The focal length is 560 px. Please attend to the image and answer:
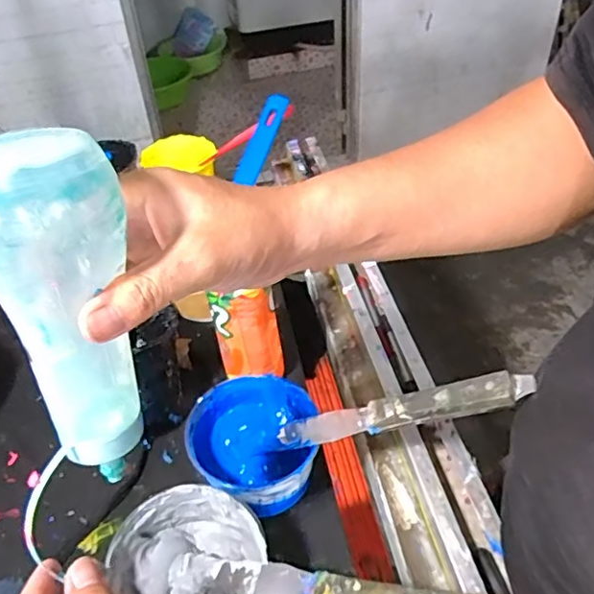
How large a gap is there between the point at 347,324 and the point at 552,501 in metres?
0.38

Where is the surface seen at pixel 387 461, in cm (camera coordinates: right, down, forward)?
(8.4, 15.3, 53.9)

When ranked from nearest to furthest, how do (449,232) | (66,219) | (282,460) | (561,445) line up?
(66,219), (561,445), (449,232), (282,460)

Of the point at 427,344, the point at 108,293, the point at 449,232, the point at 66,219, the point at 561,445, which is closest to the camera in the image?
the point at 66,219

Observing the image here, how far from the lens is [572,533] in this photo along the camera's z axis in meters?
0.29

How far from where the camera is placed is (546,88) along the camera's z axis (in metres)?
0.35

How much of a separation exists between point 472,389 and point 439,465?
0.15 metres

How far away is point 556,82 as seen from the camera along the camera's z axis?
347 millimetres

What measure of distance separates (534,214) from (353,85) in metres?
2.01

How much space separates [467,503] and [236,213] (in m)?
0.35

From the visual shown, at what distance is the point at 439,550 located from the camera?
0.47 meters

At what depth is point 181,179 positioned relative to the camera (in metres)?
0.29

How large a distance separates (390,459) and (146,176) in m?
0.37

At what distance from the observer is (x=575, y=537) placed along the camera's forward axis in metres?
0.29

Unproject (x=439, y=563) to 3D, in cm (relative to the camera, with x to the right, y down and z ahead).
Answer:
(11.4, 21.3, 46.6)

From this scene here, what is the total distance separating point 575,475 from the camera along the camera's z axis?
29.2 cm

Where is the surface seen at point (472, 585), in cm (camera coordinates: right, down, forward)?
(12.9, 21.2, 43.2)

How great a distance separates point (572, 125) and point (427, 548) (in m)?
0.34

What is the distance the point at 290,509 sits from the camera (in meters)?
0.51

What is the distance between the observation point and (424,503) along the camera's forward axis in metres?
0.50

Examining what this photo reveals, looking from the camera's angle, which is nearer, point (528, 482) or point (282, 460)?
point (528, 482)

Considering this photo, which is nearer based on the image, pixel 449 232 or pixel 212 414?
pixel 449 232
